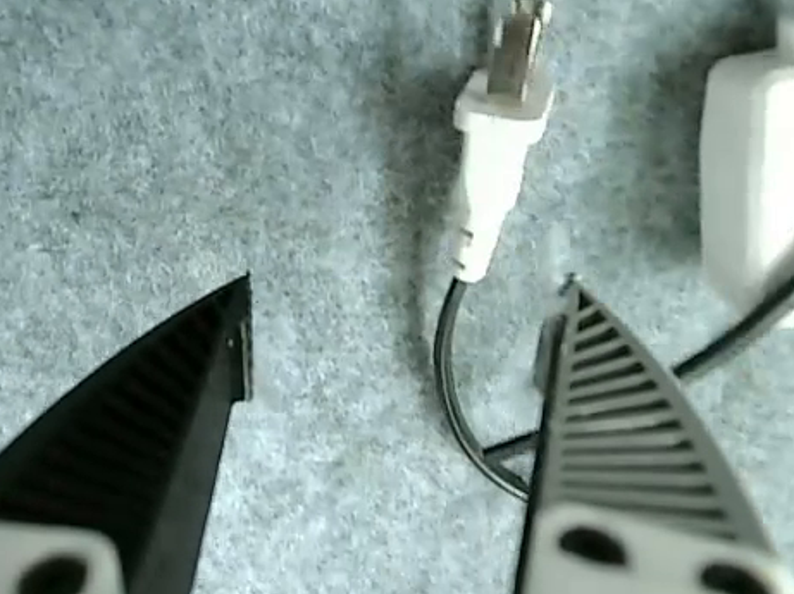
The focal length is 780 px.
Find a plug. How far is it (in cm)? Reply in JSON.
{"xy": [503, 107], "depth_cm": 13.3}
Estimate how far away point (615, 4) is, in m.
0.138
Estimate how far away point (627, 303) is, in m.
0.167
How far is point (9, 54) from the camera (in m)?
0.144
